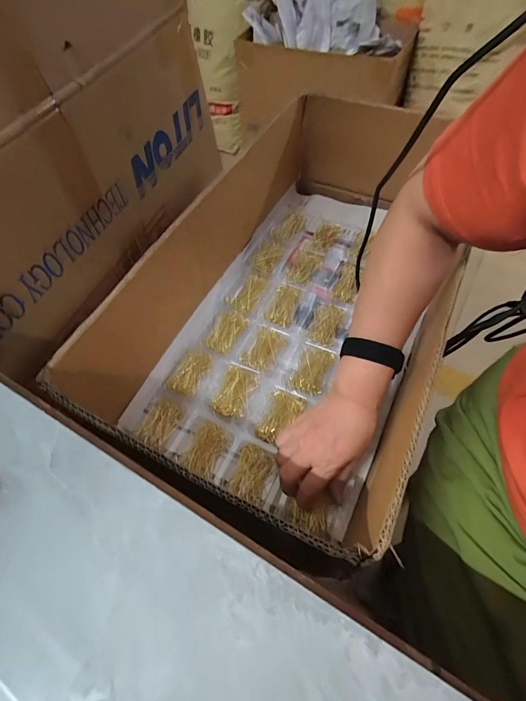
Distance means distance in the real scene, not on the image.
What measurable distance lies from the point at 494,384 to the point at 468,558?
18.5 cm

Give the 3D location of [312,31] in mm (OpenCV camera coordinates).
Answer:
(199, -1278, 1459)

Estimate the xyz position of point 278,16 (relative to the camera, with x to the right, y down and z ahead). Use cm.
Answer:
(6.2, -133.3, 145.4)

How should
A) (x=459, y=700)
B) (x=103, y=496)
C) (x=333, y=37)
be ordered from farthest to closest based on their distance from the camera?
(x=333, y=37) → (x=103, y=496) → (x=459, y=700)

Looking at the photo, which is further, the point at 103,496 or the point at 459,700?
the point at 103,496

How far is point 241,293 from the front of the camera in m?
0.592

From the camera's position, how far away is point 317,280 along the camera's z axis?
1.999ft

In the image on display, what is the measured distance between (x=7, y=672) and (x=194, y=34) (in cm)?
219.4

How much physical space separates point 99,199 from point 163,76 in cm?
24.2

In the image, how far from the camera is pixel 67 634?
17.1cm

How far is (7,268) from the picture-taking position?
0.382 m

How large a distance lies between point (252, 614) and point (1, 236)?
40.4cm

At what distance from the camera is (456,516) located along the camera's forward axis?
33.9cm

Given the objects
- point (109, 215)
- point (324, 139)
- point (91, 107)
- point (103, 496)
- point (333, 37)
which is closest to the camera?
point (103, 496)

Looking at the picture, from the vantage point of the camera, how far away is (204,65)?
5.649 feet

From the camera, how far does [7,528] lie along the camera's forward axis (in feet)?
0.639

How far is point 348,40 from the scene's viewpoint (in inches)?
59.13

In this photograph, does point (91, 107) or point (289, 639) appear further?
point (91, 107)

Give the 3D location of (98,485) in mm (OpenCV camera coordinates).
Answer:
(-93, 76, 206)

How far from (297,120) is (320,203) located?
15.9cm

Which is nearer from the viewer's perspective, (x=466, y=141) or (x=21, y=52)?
(x=466, y=141)

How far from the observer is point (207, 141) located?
0.683 meters

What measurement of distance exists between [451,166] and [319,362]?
293 millimetres
